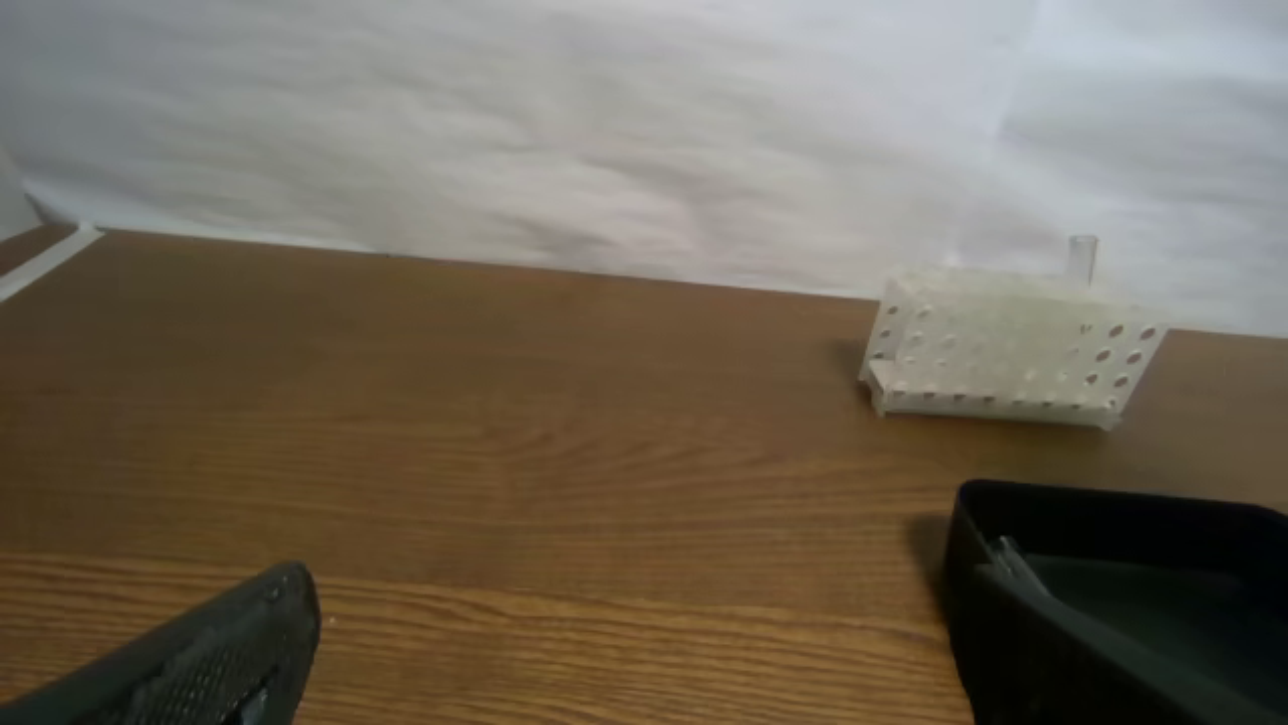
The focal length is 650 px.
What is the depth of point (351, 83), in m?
0.552
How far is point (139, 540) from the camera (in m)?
0.314
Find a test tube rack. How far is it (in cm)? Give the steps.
Pixel: (1013, 359)
Endpoints: (876, 317), (1163, 337)
Span in pixels = √((1163 − 876)² + (337 − 317)²) = 288 px
Actual span ≈ 19.1 cm
Distance from the camera = focal length × actual span ÷ span in pixels = 650 × 19.1 ÷ 288 = 43.1 cm
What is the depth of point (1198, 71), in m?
0.528
